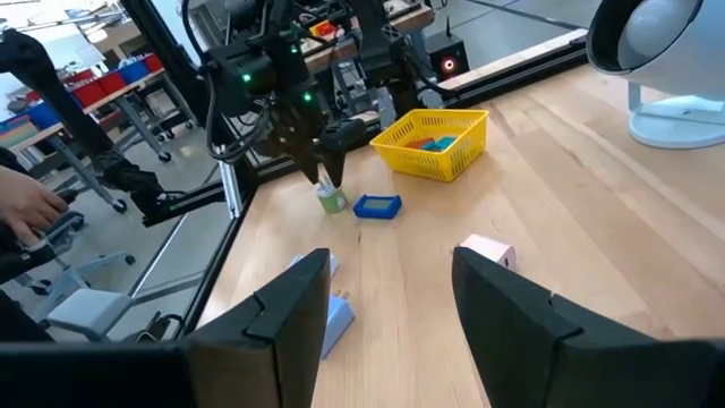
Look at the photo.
the plug block at 337,321 z distance from camera:
363 millimetres
front-most of point 318,281, point 366,160:
point 318,281
far object point 689,282 vs point 283,229:
point 283,229
distance from camera to point 449,53:
2495 millimetres
camera-to-point 178,71 distance:
657 millimetres
depth of point 561,205:
399 millimetres
